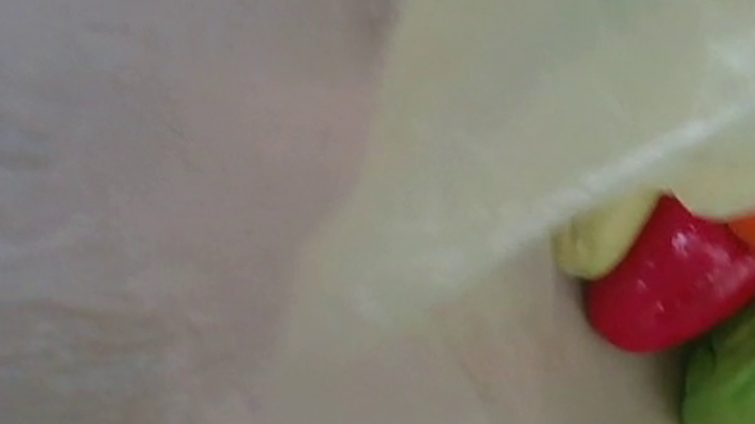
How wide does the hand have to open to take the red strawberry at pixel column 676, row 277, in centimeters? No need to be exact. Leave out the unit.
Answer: 5
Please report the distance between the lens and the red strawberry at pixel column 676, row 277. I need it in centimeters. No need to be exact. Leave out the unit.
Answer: 24
